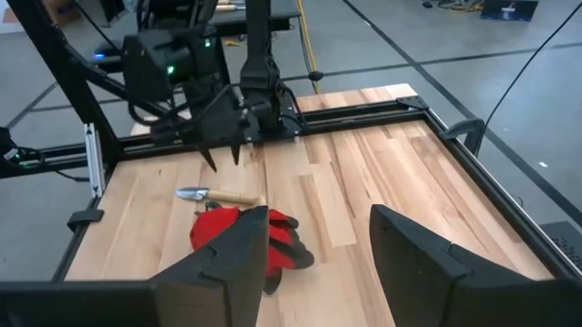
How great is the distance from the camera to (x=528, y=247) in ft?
1.511

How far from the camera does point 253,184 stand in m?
0.609

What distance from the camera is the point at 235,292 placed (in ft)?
0.202

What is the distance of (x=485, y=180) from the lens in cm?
55.2

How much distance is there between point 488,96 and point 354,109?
2210 millimetres

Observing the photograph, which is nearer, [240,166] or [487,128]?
[240,166]

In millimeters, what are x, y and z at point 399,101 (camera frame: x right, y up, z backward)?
(271, 154, -760)

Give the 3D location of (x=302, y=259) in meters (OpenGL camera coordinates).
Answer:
(0.016, -0.134, -0.427)

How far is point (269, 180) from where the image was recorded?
2.018ft

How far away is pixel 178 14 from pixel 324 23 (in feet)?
13.223

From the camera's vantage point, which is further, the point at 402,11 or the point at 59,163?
the point at 402,11

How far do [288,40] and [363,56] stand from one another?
0.944 meters

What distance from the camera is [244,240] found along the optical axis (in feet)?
0.244

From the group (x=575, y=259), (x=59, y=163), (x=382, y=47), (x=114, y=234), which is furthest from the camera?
(x=382, y=47)

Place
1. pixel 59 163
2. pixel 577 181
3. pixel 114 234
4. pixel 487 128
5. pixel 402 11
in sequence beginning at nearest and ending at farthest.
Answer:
pixel 114 234 → pixel 59 163 → pixel 577 181 → pixel 487 128 → pixel 402 11

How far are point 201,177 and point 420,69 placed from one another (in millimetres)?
2761

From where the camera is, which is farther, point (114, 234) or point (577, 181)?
point (577, 181)

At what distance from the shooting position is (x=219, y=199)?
0.585m

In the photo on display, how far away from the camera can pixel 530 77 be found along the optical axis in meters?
2.571

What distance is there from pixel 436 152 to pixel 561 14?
4494 mm

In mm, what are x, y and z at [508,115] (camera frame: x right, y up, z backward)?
(1579, 346, -2196)

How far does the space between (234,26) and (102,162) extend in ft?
1.919

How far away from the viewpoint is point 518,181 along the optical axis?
5.624ft
